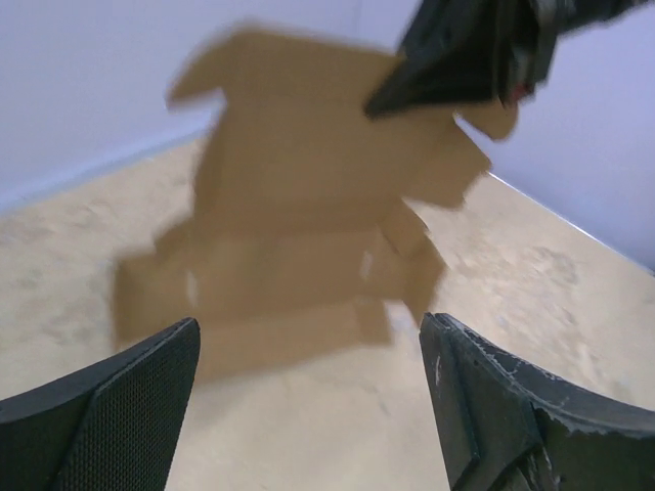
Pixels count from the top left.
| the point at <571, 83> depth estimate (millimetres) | 615 |
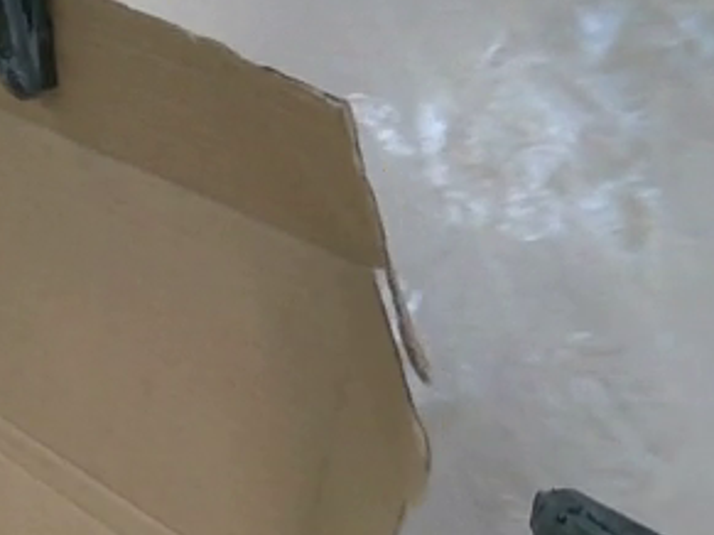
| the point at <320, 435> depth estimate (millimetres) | 248 |
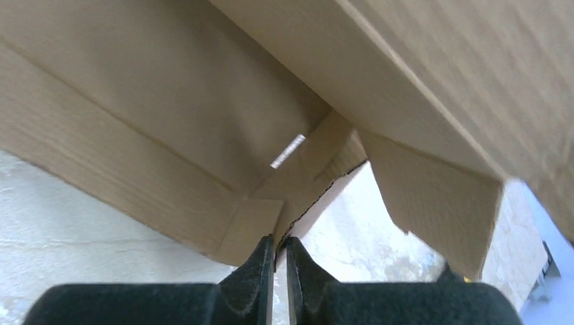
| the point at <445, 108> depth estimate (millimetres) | 70 |
